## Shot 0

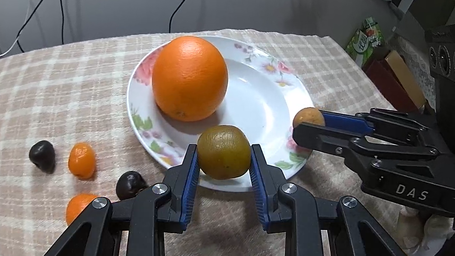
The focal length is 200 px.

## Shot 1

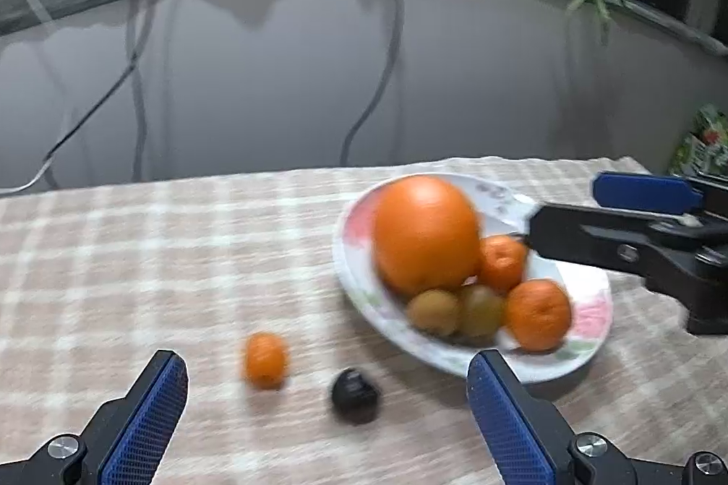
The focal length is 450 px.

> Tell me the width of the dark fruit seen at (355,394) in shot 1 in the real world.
2.4cm
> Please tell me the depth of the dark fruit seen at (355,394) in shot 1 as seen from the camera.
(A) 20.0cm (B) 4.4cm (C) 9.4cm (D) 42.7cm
(A) 20.0cm
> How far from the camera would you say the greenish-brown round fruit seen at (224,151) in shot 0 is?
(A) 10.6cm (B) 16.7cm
(A) 10.6cm
